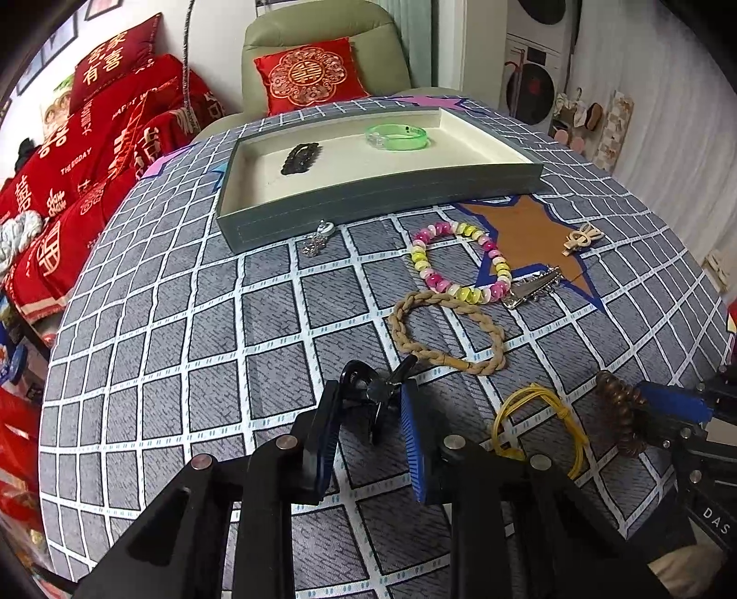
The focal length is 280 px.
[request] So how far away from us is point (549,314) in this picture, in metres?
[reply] approx. 0.154 m
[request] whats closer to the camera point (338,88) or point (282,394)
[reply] point (282,394)
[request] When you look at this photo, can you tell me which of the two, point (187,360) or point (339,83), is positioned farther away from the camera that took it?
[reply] point (339,83)
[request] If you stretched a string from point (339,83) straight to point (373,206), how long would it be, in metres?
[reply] approx. 1.064 m
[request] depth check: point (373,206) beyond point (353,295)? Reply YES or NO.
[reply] YES
